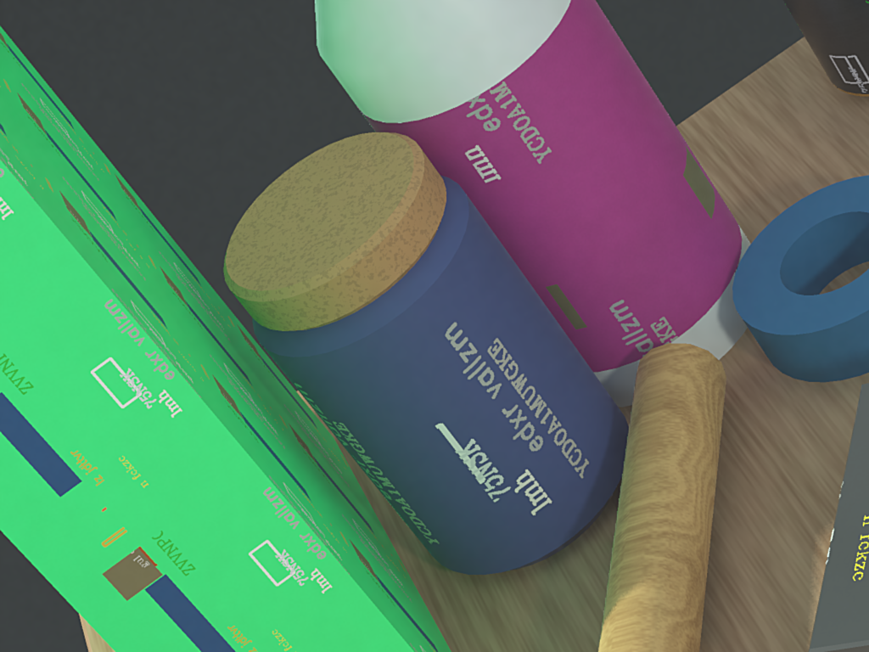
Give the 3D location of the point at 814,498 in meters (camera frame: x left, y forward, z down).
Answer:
(-0.099, 0.660, 0.045)

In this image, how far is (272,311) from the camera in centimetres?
65.0

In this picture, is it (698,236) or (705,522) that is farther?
(698,236)

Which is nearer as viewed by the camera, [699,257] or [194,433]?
[194,433]

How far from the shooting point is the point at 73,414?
0.559 meters

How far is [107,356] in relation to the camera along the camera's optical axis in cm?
55.5

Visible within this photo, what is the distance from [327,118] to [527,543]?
5.396 ft

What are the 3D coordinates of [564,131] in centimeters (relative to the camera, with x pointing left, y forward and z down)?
(-3.5, 67.5, -5.2)

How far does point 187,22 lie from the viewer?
262.6 centimetres

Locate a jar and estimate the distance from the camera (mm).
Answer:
[428,354], 652 mm

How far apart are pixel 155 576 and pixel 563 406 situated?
0.469 ft

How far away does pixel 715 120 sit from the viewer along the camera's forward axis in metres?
0.811

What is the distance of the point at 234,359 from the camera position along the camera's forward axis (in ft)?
2.246

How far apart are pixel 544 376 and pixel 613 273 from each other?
4.2cm

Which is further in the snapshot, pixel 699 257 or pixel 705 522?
pixel 699 257

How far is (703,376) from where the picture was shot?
27.10 inches

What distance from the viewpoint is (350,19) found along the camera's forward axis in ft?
2.174

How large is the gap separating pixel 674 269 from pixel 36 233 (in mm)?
226
